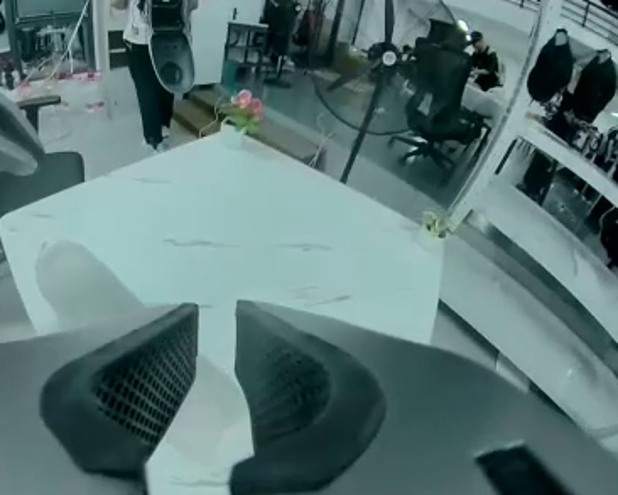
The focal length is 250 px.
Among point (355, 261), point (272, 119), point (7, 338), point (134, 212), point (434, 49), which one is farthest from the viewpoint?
point (272, 119)

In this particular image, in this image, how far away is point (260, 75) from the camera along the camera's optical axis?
3.08 meters

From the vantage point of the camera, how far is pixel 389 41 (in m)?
1.00

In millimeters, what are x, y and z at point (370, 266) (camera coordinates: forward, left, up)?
(514, -116, -36)

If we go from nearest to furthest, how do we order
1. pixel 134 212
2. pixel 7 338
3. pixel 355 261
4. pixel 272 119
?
pixel 134 212, pixel 355 261, pixel 7 338, pixel 272 119

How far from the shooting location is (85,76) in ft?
4.54

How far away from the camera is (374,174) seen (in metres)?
1.96

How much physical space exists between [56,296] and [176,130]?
2314 millimetres

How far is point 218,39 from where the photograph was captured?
218.4 centimetres

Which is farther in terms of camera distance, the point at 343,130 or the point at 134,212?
the point at 343,130

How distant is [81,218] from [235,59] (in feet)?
10.88

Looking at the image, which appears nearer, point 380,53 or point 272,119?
point 380,53

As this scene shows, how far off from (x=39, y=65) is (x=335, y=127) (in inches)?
128.23

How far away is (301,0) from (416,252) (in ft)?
14.81

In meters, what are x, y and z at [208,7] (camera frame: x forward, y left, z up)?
(1.833, 0.903, 2.568)

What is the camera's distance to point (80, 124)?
5.232 feet

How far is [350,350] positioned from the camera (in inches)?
3.33

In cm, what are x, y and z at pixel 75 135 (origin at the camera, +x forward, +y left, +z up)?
(147.5, 203.2, 90.7)

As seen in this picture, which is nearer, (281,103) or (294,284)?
(294,284)

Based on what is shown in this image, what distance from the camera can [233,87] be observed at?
8.639ft

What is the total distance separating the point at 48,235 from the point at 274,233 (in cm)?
41.1

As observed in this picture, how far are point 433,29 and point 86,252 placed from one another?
221.1cm

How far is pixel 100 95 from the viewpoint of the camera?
1580 mm
